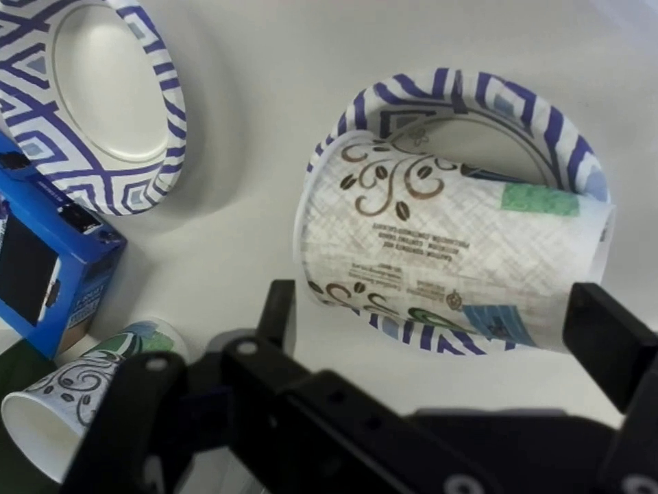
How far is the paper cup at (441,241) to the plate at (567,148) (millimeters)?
70 mm
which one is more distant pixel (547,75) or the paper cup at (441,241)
Pixel (547,75)
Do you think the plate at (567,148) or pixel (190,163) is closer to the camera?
The plate at (567,148)
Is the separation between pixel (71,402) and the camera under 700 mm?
Yes
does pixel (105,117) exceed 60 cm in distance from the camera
No
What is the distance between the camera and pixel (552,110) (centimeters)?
20.1 cm
